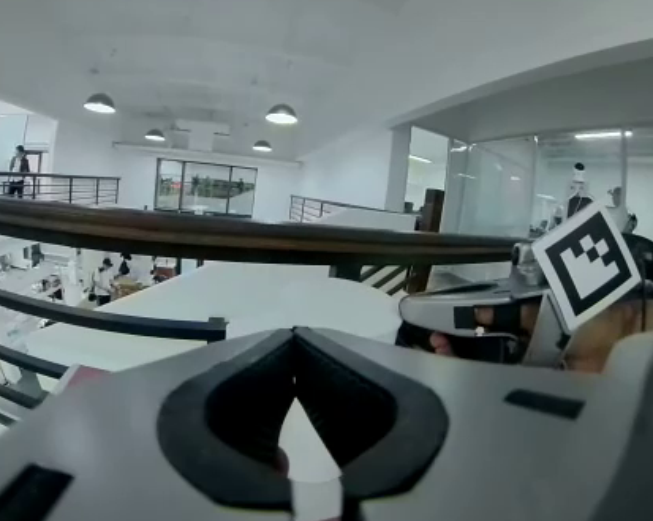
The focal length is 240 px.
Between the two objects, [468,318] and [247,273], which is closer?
[468,318]

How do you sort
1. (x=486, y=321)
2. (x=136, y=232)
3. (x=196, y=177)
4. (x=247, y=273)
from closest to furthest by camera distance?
(x=486, y=321) < (x=136, y=232) < (x=247, y=273) < (x=196, y=177)

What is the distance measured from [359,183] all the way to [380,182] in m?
0.511

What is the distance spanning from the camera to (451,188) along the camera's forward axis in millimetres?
4007

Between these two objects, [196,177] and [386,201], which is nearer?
[386,201]

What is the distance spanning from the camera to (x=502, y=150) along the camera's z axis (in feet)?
10.804

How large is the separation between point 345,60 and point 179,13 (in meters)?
2.569

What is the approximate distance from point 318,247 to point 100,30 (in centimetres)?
452.4

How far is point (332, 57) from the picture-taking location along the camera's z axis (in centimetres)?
284.8

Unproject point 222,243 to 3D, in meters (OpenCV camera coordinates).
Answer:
(-0.179, -0.024, 0.386)

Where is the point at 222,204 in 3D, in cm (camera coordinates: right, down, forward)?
(-229.7, -119.2, 481.9)

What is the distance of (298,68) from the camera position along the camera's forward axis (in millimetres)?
3081

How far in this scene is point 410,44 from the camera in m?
2.002

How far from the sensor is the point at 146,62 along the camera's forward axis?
2.379 metres

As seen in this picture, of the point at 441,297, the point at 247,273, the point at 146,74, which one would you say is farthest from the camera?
the point at 146,74

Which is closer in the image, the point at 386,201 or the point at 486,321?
the point at 486,321

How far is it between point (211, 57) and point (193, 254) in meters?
4.182

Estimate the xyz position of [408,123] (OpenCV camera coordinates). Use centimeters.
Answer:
(124.6, -189.3, 301.9)

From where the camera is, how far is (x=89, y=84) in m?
2.319

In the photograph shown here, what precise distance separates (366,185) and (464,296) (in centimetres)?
380.1

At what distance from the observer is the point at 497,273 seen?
352.3cm

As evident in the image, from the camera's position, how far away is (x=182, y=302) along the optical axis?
1814 mm

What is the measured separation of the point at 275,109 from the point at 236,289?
2713mm
